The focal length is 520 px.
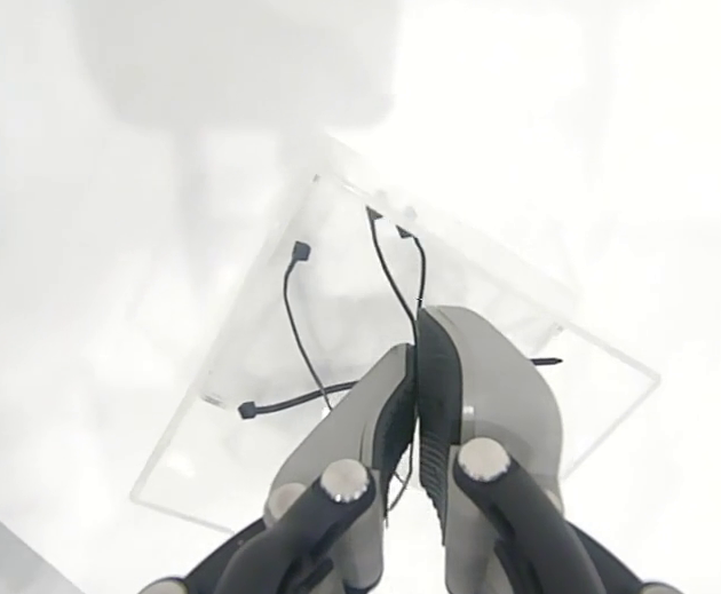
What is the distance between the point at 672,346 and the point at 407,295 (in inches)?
3.50

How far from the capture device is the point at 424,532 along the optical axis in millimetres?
189

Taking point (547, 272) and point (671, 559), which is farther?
point (671, 559)

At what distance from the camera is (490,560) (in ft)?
0.259

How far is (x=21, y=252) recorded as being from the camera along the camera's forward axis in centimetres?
14.9

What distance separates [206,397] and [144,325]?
1.15 inches

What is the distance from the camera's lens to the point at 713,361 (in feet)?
0.514

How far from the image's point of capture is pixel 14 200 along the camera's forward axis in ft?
0.469

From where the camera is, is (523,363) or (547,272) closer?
(523,363)

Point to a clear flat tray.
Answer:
[191, 469]

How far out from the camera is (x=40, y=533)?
0.626 feet

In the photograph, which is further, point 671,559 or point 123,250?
point 671,559

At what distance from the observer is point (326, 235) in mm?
144

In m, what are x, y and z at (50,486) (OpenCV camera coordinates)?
(-0.104, 0.066, 0.182)

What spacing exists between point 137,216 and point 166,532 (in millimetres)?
119

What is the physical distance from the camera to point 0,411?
16.9cm

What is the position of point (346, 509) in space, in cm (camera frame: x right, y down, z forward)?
(-0.2, 3.4, 8.0)

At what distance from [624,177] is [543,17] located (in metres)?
0.046
